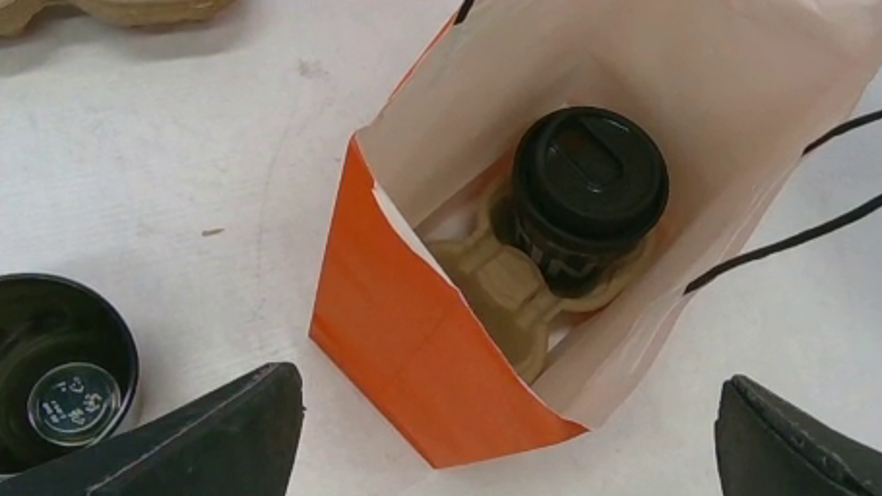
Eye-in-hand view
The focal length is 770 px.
Moving straight along its axis, the tool tip reaches the level of the orange paper bag at (710,10) after 24.9 centimeters.
I need to move sideways to line up with the orange paper bag at (710,10), and the move is 8.5 centimeters right.
